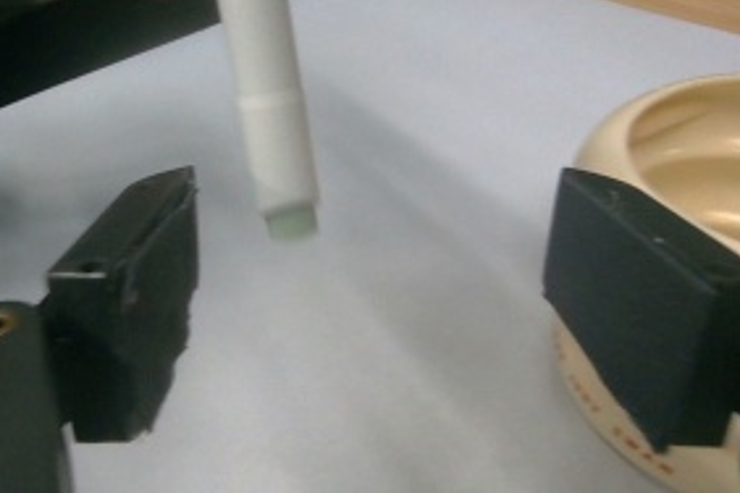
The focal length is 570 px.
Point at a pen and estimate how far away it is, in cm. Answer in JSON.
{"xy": [253, 35], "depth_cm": 9.8}
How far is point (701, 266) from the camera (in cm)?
6.9
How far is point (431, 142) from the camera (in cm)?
34.0
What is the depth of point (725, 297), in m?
0.066
